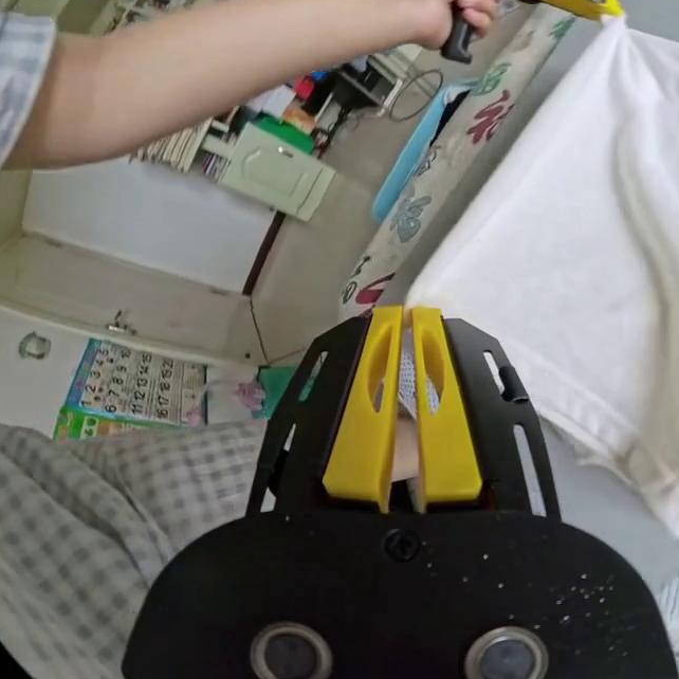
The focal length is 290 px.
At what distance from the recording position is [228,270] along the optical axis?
2.563 meters

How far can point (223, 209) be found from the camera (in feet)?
7.255

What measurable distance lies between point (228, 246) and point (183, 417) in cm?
155.9

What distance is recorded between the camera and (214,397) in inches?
62.34

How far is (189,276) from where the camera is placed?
2446 mm

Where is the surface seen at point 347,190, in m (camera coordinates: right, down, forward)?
(0.020, -0.910, 1.702)

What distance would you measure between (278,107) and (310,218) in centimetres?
83.8

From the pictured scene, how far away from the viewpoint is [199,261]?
240.9 centimetres

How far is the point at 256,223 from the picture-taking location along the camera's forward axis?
94.19 inches

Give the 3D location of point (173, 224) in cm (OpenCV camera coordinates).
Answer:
(-137.1, -87.3, 214.0)

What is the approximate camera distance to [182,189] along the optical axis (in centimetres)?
198.9

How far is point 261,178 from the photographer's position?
1.739 m

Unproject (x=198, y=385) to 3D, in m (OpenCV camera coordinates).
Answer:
(-0.810, 0.263, 1.625)

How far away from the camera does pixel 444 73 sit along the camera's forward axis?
1.130 meters
